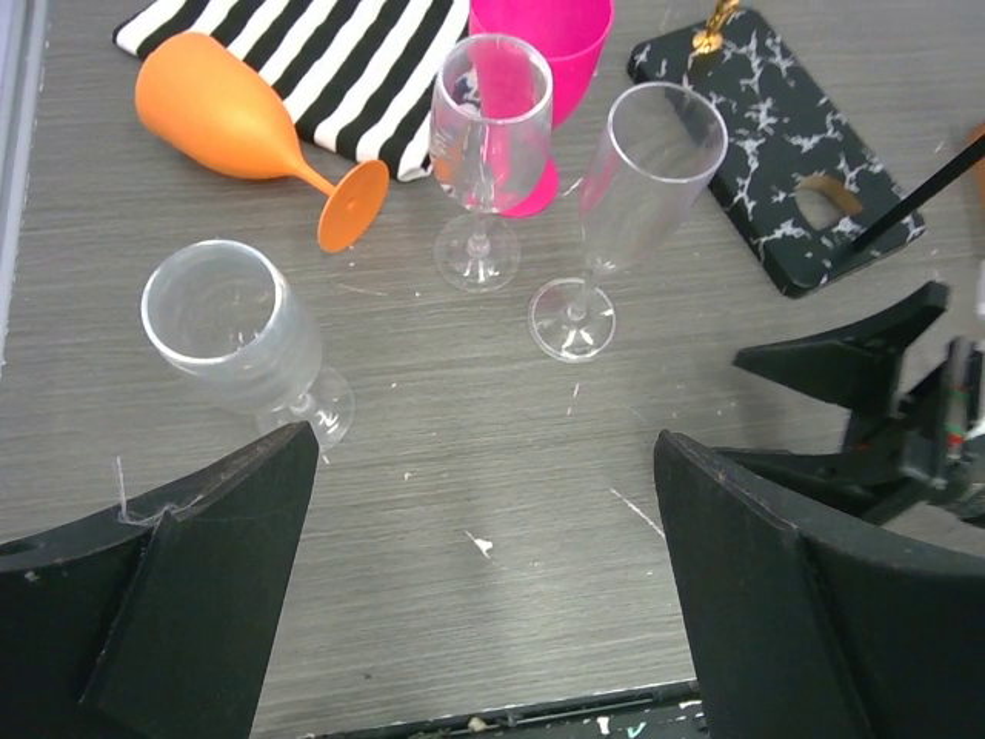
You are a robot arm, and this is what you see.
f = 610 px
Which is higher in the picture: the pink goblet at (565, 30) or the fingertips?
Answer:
the pink goblet at (565, 30)
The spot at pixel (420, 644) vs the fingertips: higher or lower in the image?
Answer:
lower
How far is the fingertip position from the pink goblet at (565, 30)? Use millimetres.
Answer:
329 millimeters
